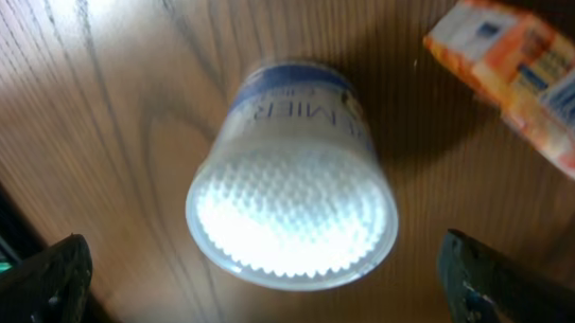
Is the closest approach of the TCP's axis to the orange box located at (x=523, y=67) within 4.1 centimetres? no
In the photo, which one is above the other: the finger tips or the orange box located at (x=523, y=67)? the orange box located at (x=523, y=67)
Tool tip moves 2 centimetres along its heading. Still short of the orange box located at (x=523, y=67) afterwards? yes
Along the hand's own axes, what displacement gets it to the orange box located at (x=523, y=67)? right by 9.0 centimetres; up by 4.4 centimetres; forward by 4.4 centimetres
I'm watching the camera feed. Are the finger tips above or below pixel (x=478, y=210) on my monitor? below
